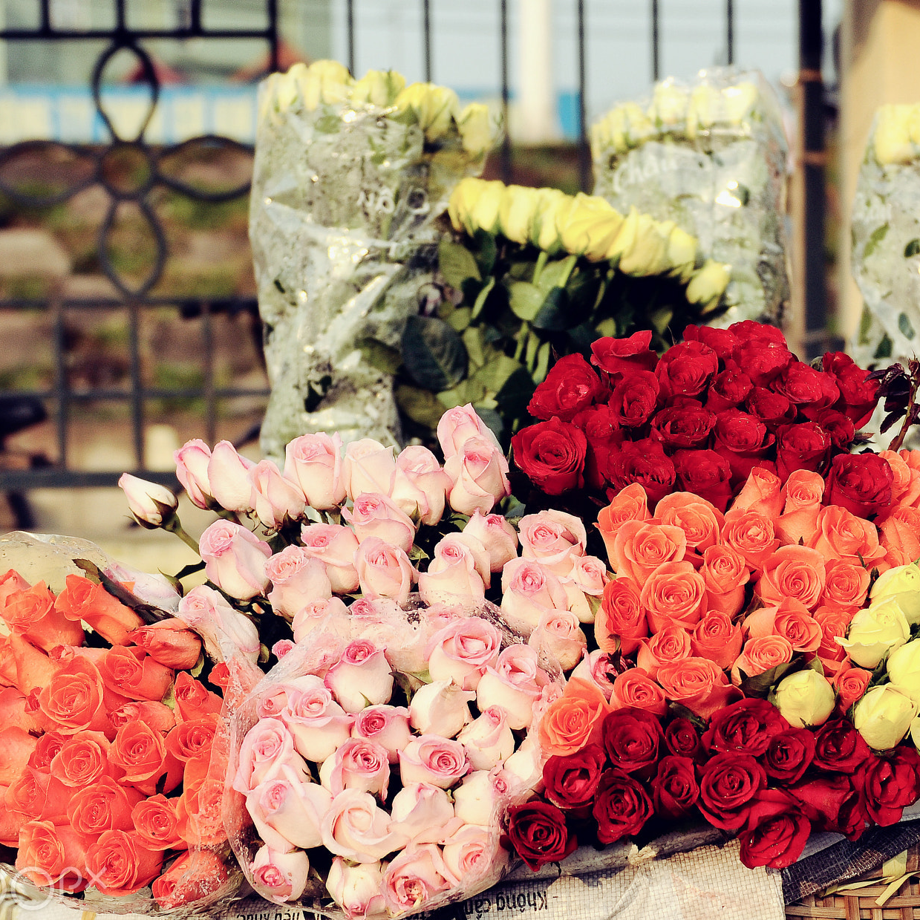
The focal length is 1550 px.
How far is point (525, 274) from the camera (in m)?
1.088
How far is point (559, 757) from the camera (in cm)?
83.7
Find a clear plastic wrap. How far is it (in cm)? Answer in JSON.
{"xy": [350, 237], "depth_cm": 113.9}
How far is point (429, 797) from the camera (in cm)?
81.6
